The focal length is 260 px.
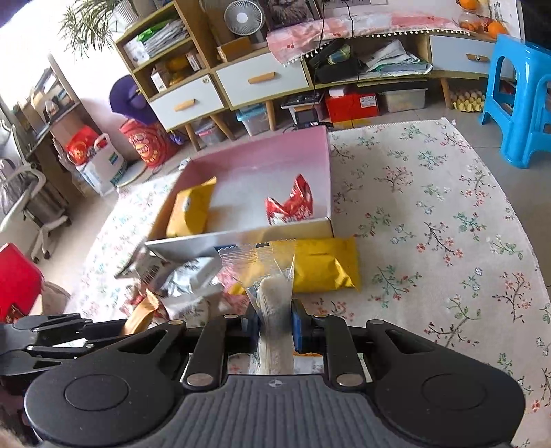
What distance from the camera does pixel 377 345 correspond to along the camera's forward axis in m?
0.073

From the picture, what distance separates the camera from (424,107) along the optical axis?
0.937 m

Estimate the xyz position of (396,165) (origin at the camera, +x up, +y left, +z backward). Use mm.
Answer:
(112, -171, -326)

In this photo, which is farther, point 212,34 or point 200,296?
point 212,34

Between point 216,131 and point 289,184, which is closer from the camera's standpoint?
point 289,184

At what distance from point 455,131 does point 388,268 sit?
0.306m

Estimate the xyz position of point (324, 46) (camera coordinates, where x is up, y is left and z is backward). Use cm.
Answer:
(77.5, -18.8, -77.7)

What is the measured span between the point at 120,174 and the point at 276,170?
1.646 meters

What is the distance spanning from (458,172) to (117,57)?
171.2cm

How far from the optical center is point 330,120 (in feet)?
3.497

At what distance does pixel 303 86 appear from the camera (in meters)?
0.942

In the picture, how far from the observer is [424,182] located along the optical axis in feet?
0.955

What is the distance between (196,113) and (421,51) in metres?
1.084

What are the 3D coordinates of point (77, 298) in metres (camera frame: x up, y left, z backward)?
(-0.113, 0.410, -0.400)

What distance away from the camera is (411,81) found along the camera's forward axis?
80.5 centimetres

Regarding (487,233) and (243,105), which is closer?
(487,233)

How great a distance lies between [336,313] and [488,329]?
15.3cm

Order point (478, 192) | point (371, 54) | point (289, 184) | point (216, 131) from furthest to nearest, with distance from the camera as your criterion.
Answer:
1. point (216, 131)
2. point (371, 54)
3. point (289, 184)
4. point (478, 192)

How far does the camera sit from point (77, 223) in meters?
1.517

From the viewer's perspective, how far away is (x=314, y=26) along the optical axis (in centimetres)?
74.9

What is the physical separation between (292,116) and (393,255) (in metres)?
1.050

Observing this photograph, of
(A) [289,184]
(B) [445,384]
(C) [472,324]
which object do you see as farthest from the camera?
(A) [289,184]

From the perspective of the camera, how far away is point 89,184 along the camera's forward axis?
1.485 metres
